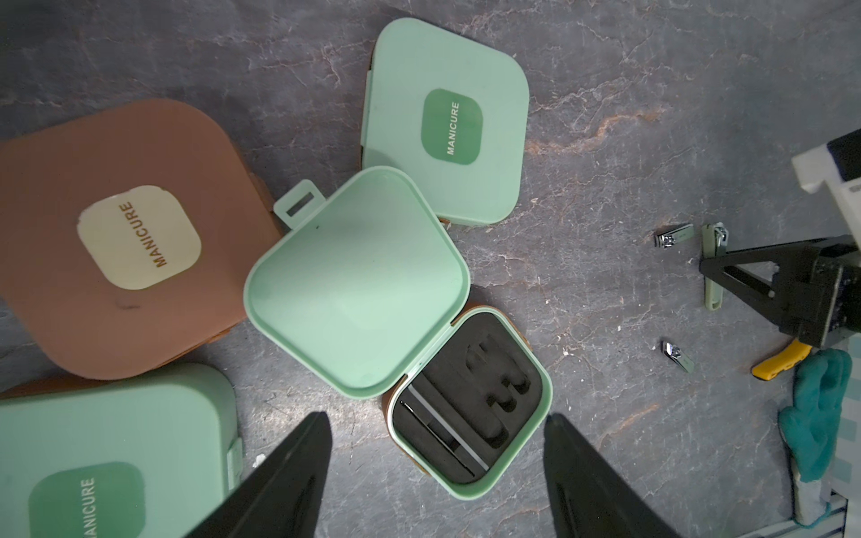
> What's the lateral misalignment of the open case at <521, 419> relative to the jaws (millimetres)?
69 right
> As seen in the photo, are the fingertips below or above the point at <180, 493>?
above
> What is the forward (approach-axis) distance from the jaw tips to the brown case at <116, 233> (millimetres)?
65
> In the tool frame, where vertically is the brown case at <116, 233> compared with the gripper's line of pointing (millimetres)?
38 up
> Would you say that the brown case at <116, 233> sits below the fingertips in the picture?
no
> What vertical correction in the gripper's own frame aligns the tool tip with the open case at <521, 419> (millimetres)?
121 down
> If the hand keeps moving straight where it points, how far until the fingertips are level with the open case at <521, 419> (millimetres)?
95
